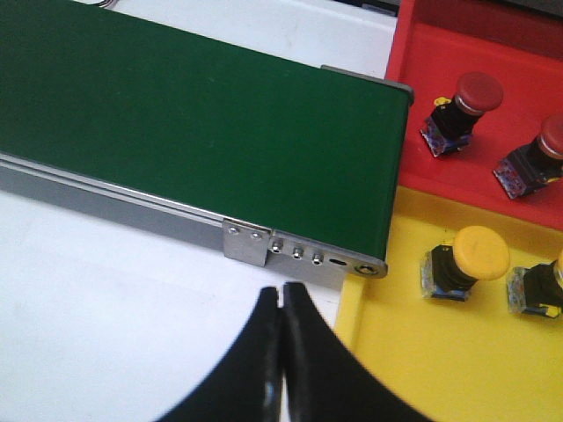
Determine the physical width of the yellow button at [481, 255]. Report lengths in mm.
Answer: 36 millimetres.
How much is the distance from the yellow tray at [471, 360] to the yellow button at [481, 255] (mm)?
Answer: 93 millimetres.
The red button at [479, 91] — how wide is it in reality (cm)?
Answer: 3.6 centimetres.
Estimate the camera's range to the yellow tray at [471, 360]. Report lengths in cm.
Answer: 32.4 centimetres.
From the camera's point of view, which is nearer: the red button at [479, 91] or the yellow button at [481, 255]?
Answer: The yellow button.
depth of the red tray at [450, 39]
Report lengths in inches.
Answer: 18.8 inches.
